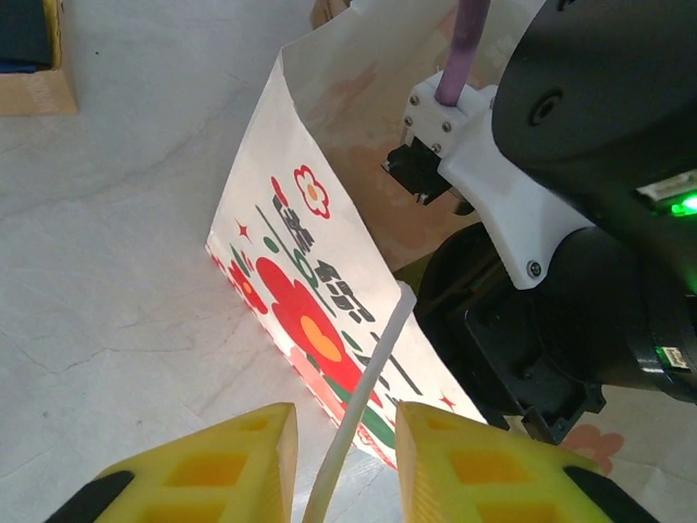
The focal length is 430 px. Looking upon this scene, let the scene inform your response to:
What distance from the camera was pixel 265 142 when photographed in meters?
0.186

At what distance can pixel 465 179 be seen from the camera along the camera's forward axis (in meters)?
0.144

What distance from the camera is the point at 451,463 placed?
0.217ft

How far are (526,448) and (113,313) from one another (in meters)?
0.323

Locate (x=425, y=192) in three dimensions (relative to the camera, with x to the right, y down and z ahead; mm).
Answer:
(31, -26, 159)

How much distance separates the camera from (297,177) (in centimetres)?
17.7

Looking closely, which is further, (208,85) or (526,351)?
(208,85)

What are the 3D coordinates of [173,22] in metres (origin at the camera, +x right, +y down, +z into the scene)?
(-0.151, -0.216, 0.380)

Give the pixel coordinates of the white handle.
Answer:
(364, 381)

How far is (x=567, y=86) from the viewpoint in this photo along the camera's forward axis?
0.071 meters

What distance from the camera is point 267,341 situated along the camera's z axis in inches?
14.15

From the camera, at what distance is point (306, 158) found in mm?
163

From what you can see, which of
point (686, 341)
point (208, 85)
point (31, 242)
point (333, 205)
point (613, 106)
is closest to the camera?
point (613, 106)

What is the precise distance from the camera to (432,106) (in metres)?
0.143

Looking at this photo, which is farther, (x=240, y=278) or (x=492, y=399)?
(x=240, y=278)

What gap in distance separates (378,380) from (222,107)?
30.0 cm

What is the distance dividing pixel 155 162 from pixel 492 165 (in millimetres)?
295

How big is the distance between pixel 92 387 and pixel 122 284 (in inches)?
3.02
